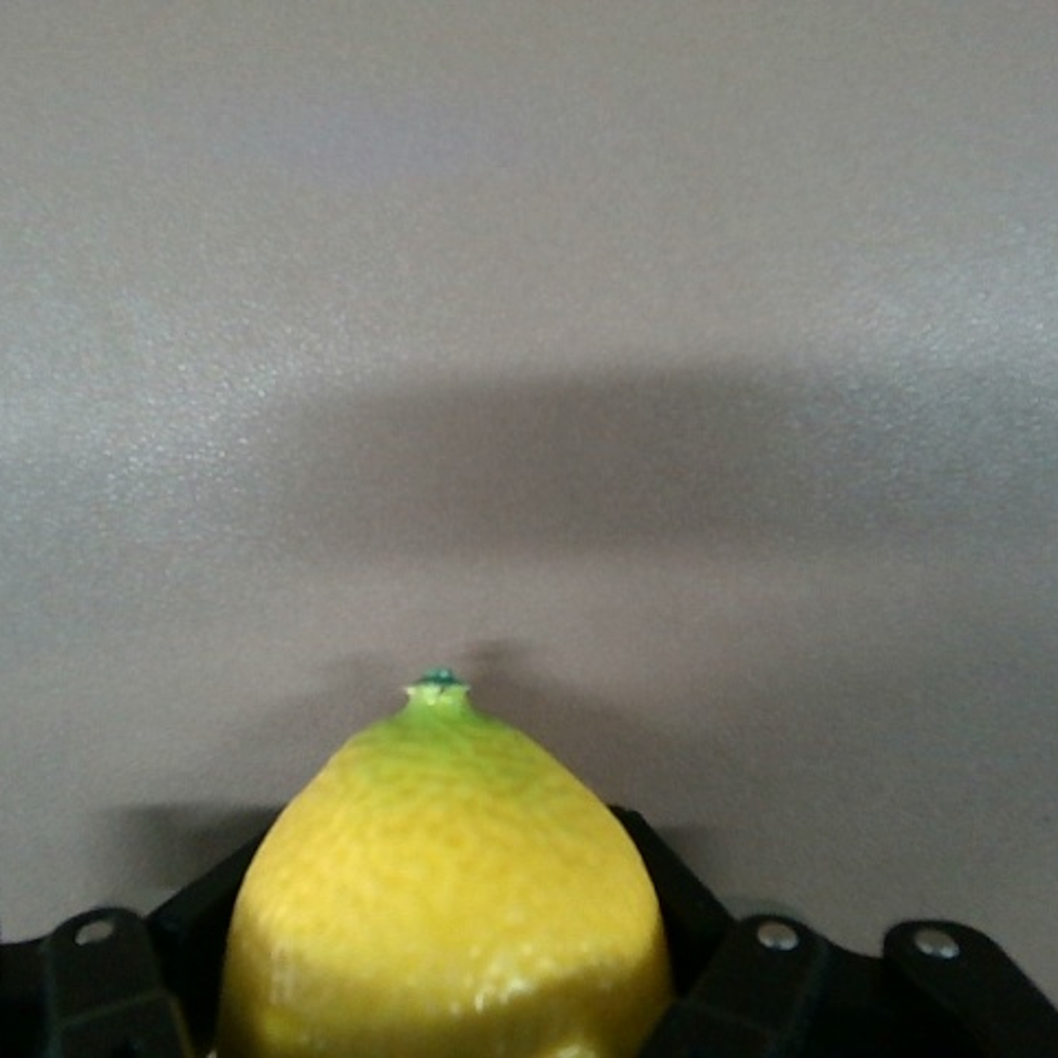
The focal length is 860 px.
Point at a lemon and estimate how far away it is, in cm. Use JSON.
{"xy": [448, 902], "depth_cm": 10.1}
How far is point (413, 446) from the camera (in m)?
0.139
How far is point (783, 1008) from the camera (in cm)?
9.6
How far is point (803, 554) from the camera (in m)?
0.143
